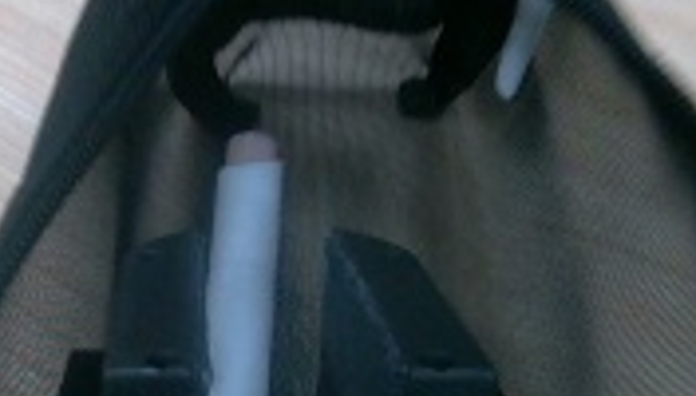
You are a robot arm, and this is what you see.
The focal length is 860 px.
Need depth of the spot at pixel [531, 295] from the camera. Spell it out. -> seven inches
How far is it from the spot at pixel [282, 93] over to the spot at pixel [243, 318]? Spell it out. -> two inches
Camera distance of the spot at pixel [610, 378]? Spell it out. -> seven inches
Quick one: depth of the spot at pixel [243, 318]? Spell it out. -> six inches
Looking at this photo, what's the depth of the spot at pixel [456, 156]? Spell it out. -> seven inches
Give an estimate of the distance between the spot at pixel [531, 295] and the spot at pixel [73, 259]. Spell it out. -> four inches
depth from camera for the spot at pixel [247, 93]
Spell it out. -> seven inches
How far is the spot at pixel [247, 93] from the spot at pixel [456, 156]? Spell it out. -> two inches
